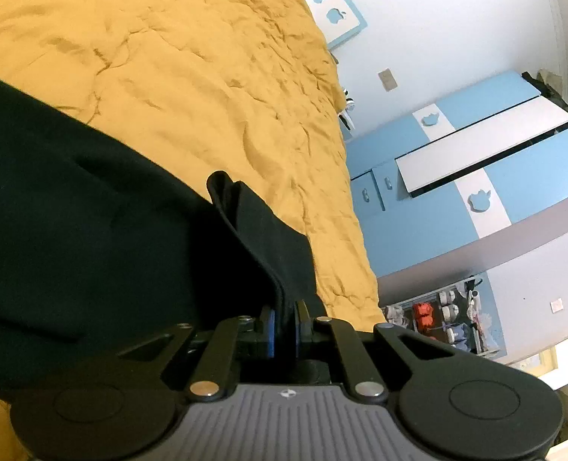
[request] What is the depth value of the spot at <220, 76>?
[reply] 0.420 m.
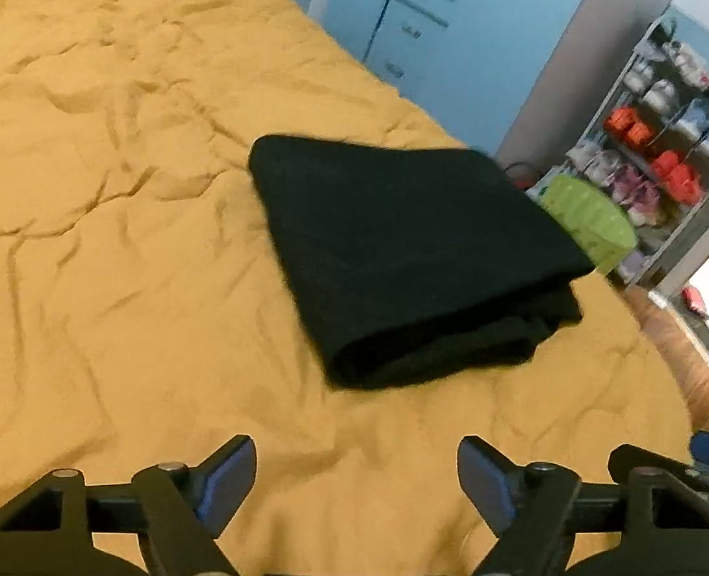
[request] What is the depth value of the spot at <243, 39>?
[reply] 0.671 m.
